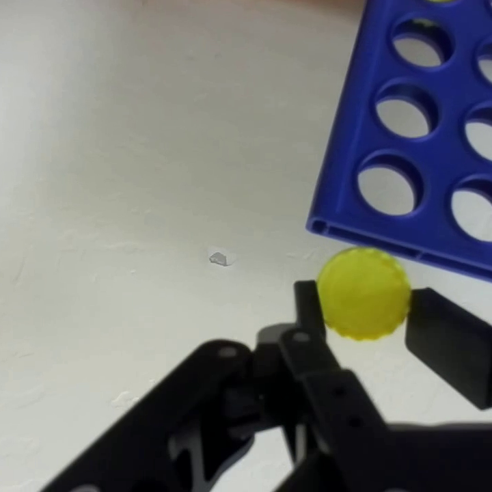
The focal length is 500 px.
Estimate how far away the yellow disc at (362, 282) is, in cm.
16.0
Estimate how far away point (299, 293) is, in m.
0.155
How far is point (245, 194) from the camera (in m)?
0.373
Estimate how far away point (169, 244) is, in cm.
35.6
